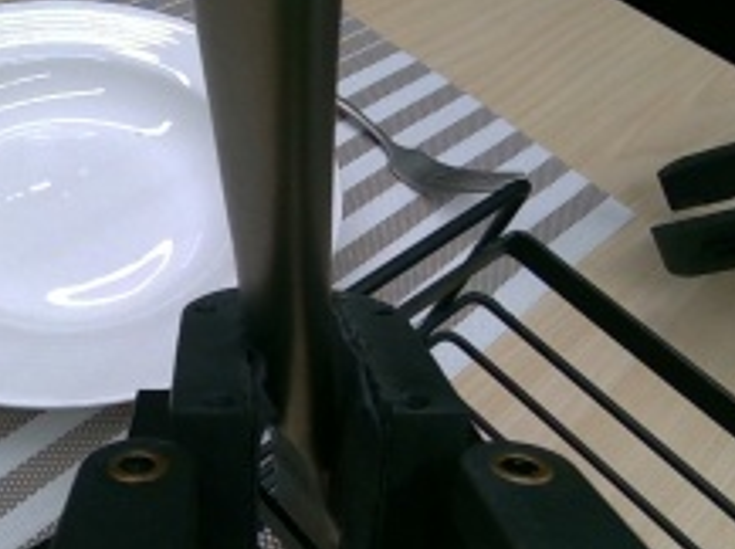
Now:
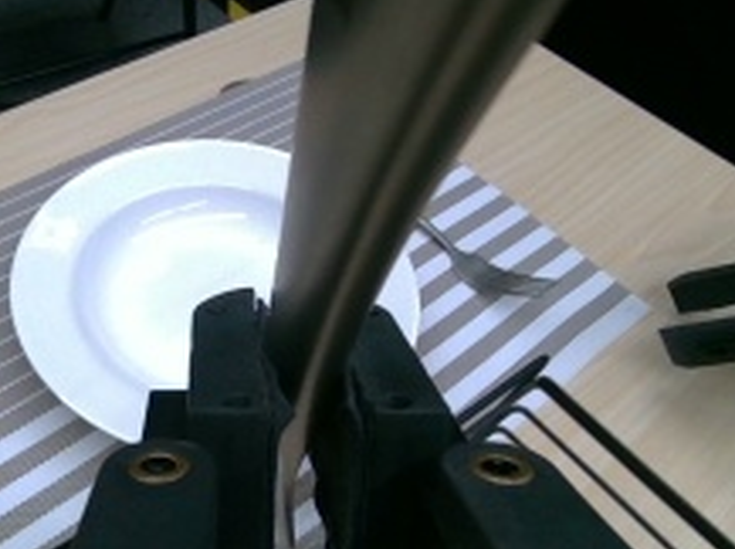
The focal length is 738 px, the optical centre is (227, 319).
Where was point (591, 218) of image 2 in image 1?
[557, 112]
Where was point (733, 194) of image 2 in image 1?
[721, 88]
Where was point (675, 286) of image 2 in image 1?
[668, 174]
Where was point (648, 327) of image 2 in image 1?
[632, 234]
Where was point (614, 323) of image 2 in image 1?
[589, 232]
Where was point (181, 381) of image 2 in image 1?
[14, 304]
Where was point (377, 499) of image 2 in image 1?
on the gripper
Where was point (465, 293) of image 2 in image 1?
[405, 195]
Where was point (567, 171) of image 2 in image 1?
[527, 59]
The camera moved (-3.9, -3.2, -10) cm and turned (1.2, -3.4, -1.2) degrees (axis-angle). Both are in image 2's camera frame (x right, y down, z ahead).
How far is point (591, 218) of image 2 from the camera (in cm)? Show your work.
Same point in image 1: (557, 112)
Lens distortion: small
Corrected for the turn = (557, 112) rotated by (-1.2, 3.4, 1.2) degrees = (613, 130)
Shift in y = 130 − 218 = -88 px
Pixels from centre = 130 − 319 = -189 px
Depth = (focal length × move down − pixels from centre × move ahead) ÷ shift = (738 × (-3.2) − (-189) × (-10)) ÷ (-88) = (-2361.6 − 1890) ÷ (-88) = -4251.6 ÷ (-88) = 48.3 cm
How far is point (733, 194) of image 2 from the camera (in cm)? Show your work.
Same point in image 1: (721, 88)
Lens distortion: small
Corrected for the turn = (721, 88) rotated by (-1.2, 3.4, 1.2) degrees = (789, 107)
Shift in y = 107 − 194 = -87 px
Pixels from centre = 107 − 319 = -212 px
Depth = (focal length × move down − pixels from centre × move ahead) ÷ shift = (738 × (-3.2) − (-212) × (-10)) ÷ (-87) = (-2361.6 − 2120) ÷ (-87) = -4481.6 ÷ (-87) = 51.5 cm
